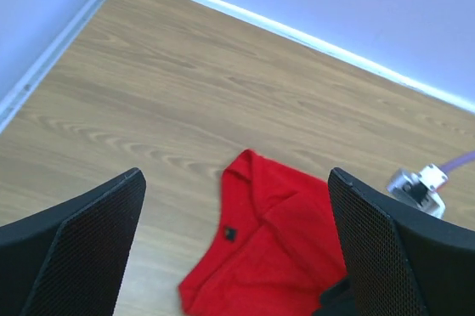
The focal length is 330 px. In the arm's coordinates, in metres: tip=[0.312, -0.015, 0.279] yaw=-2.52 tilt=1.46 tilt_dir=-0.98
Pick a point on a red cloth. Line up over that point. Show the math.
Red cloth: pixel (258, 283)
Going straight down, the gripper lands at: (174, 280)
Offset right in the picture: about 0.096 m
Offset up in the picture: about 0.001 m
Picture right, in the arm's axes = (cos(yaw), sin(yaw)) = (cos(-2.52), sin(-2.52)) = (-0.813, -0.582)
Picture up, in the arm's axes = (-sin(yaw), cos(yaw)) = (0.582, -0.813)
Move = offset right * picture right + offset up * picture up = 0.096 * (-0.813, -0.582) + 0.001 * (0.582, -0.813) = (-0.077, -0.057) m
New position = tip + move = (0.312, -0.015) + (-0.077, -0.057) = (0.235, -0.072) m
Distance to move = sqrt((-0.077)^2 + (-0.057)^2) = 0.096 m
Already lined up (within 0.02 m)? 0.096 >= 0.02, so no
